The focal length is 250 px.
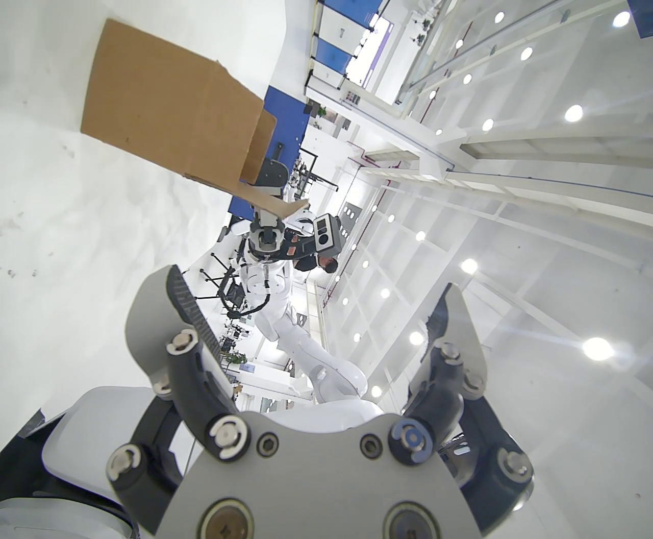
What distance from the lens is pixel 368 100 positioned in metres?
5.525

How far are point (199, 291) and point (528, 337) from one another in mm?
5978

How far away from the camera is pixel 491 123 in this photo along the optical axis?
4937 millimetres

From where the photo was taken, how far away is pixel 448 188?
6374mm

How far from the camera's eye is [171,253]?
42.5 centimetres

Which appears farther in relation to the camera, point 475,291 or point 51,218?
point 475,291

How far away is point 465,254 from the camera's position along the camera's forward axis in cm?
583.4

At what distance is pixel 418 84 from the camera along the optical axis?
5.603m

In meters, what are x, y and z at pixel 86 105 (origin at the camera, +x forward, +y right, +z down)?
(0.153, -0.159, -0.117)

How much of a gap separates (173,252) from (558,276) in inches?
228.36

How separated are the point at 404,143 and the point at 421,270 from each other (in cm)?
316.1

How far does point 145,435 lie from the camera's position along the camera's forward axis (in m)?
0.073

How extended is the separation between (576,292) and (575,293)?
3.4 cm

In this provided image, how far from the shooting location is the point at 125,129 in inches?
6.33

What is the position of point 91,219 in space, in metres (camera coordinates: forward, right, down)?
(0.204, -0.200, -0.049)

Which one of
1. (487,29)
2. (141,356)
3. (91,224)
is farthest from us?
(487,29)

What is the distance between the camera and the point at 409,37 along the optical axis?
201.85 inches

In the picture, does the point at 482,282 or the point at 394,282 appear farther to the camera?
the point at 394,282

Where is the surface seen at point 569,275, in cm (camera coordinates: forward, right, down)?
(391.8, 431.2, -0.3)

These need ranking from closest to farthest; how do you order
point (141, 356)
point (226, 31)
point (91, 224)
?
point (141, 356) < point (91, 224) < point (226, 31)

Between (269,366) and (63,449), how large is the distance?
749.4 centimetres

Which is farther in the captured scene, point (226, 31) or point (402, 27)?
point (402, 27)

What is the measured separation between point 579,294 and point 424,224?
11.921 ft
